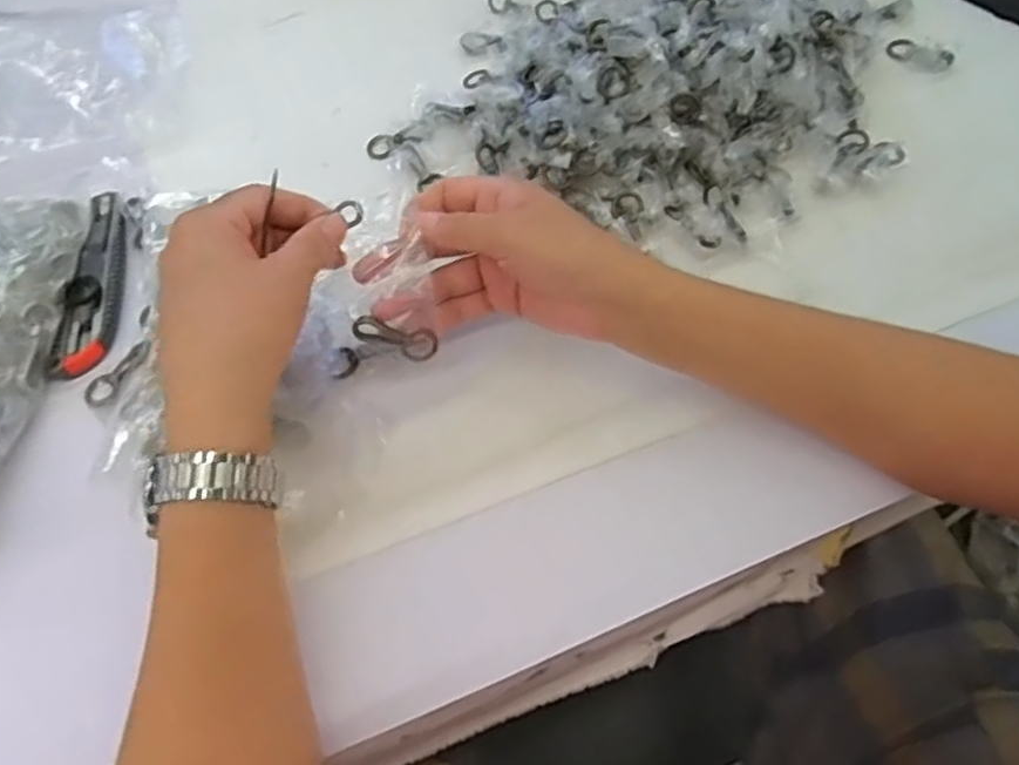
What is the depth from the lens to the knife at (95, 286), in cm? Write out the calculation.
Opposite edges: (115, 192), (74, 380)
Physical span across the view ≈ 13.2 cm
Apparent span = √((115 − 74)² + (380 − 192)²) = 192 px
Focal length ≈ 740 px
Depth = focal length × physical span / apparent span = 740 × 13.2 / 192 = 50.9 cm
